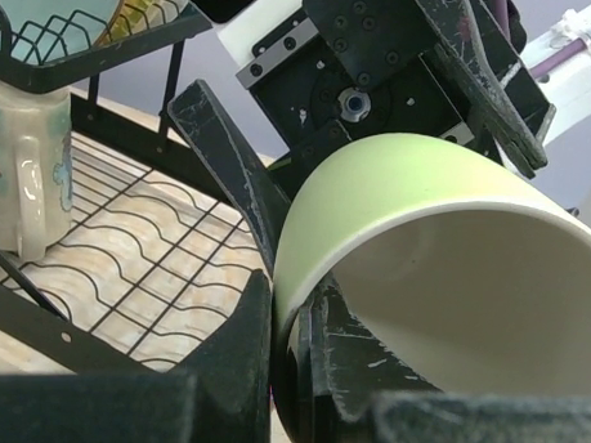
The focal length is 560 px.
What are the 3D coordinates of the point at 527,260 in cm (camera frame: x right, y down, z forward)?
(6.3, 1.1, 15.1)

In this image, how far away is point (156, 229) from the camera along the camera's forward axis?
2.021 ft

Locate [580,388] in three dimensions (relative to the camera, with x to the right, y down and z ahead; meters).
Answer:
(0.071, 0.042, 0.139)

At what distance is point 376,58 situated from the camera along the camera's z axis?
0.245 metres

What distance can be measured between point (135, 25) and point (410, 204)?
33.9 cm

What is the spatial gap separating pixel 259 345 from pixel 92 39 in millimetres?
341

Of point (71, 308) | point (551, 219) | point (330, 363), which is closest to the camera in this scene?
point (330, 363)

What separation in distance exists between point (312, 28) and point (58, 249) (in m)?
0.400

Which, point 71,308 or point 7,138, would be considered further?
point 71,308

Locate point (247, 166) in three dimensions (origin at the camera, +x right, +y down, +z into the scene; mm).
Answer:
(-20, -23, 235)

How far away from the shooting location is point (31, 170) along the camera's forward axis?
44.7 cm

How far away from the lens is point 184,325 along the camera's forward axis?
51.7 cm

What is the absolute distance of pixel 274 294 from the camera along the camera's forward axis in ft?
0.417

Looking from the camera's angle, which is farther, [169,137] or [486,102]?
[169,137]

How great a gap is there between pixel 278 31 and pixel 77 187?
1.435 ft

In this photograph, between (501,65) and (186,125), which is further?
(186,125)

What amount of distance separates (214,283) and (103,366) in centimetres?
17.3

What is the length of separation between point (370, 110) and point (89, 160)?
499mm

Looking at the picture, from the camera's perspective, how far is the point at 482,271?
168 millimetres

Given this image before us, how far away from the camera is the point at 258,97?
274 millimetres

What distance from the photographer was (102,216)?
604 mm

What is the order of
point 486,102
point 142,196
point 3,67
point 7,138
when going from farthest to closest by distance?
1. point 142,196
2. point 7,138
3. point 3,67
4. point 486,102

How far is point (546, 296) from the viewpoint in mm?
148
